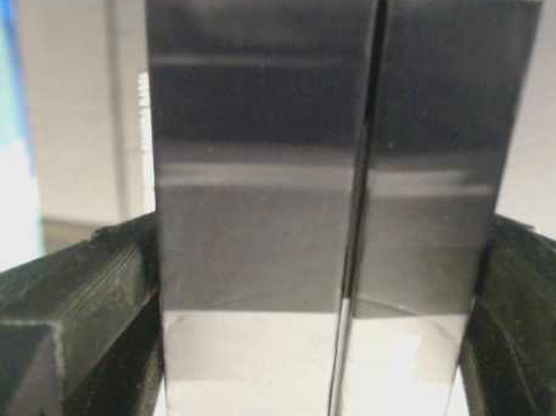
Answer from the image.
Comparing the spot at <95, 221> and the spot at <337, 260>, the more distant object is the spot at <95, 221>.
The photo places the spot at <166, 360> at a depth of 138 millimeters.
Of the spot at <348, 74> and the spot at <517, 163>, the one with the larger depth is the spot at <517, 163>.
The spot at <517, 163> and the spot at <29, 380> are 195 millimeters apart.
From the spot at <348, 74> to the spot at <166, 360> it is 61 millimeters.
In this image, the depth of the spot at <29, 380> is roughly 85 millimeters.
